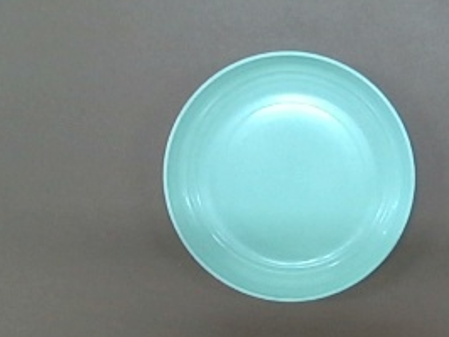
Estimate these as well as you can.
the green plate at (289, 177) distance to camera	533 mm
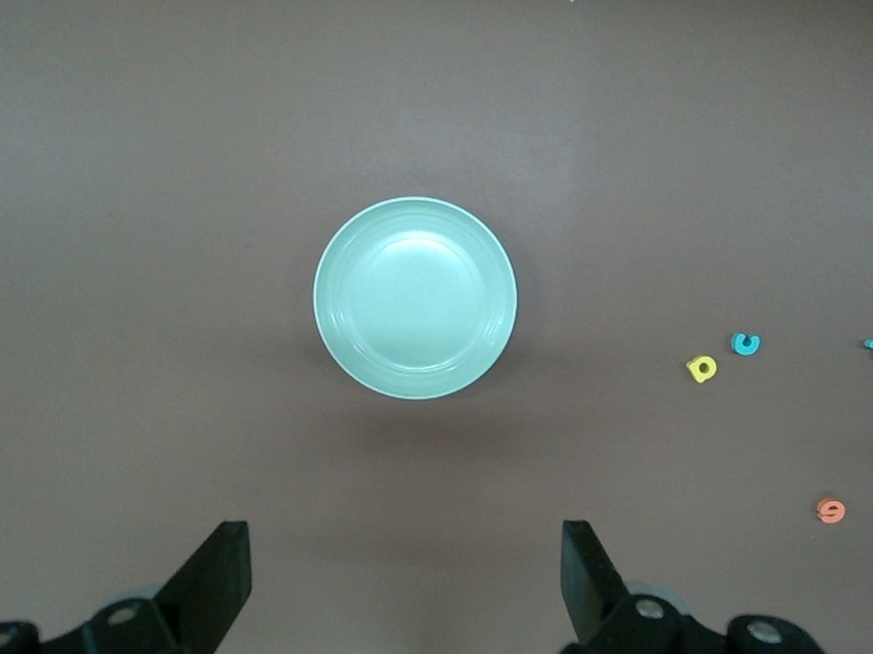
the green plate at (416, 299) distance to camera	533 mm
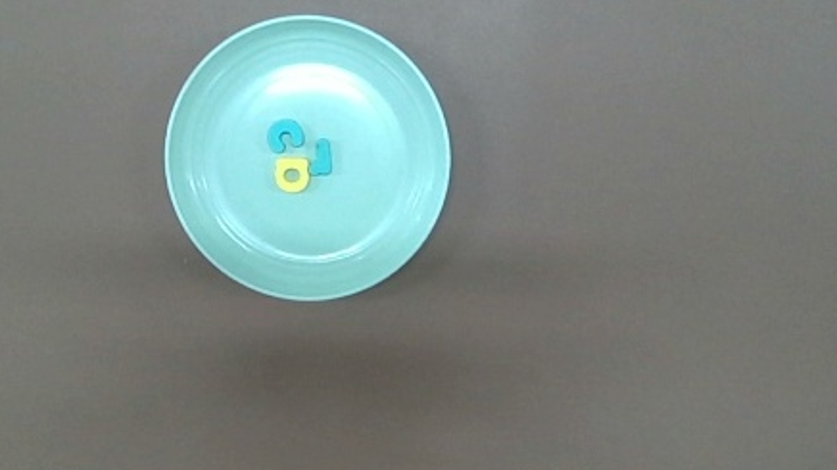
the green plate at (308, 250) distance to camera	541 mm
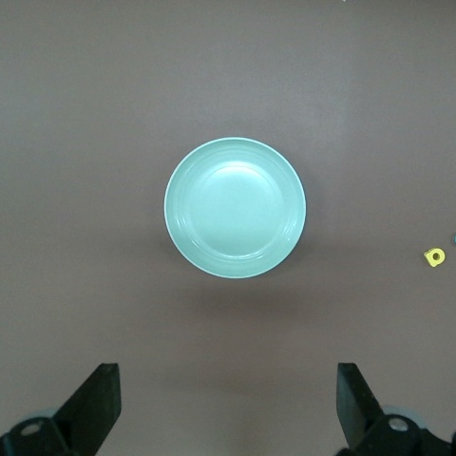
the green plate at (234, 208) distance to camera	533 mm
